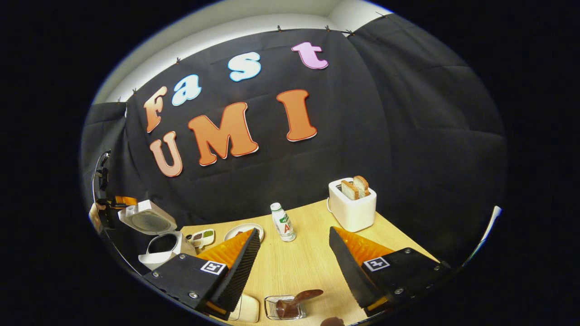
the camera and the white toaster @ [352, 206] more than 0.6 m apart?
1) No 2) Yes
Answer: 1) No
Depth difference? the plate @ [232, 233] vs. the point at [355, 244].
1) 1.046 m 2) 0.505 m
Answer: 2) 0.505 m
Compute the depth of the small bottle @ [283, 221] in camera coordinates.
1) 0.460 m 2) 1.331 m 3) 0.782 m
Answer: 1) 0.460 m
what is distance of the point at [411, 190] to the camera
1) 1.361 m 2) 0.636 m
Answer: 2) 0.636 m
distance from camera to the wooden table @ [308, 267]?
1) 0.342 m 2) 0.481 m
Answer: 1) 0.342 m
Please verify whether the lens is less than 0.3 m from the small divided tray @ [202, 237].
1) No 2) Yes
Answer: 1) No
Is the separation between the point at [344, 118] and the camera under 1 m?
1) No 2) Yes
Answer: 2) Yes
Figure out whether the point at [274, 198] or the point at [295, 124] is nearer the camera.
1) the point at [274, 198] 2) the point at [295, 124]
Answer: 2) the point at [295, 124]
